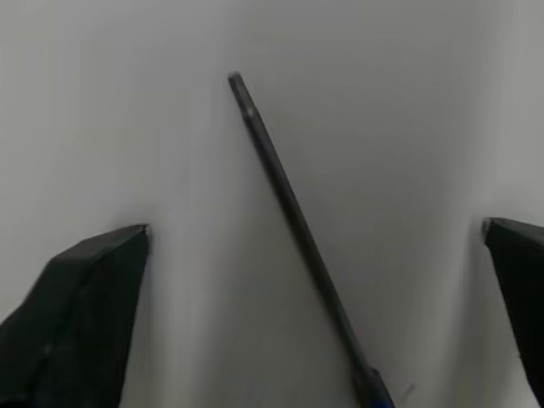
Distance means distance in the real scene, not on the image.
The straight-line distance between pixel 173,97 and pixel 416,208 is 2 inches.
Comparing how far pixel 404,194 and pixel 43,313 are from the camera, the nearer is pixel 43,313.
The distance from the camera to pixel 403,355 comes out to 4 inches.
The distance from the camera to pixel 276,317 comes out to 4 inches.
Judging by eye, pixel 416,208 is 4 inches from the camera.
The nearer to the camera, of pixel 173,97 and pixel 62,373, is pixel 62,373.
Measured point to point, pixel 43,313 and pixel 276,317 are 2 inches apart.
